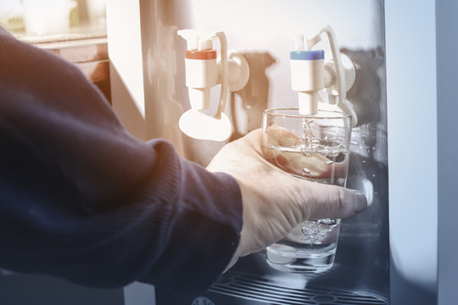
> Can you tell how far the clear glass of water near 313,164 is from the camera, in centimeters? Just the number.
71
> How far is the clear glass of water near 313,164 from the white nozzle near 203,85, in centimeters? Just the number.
12
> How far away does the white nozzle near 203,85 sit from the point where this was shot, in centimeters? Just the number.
74
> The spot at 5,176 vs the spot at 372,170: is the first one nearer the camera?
Yes.
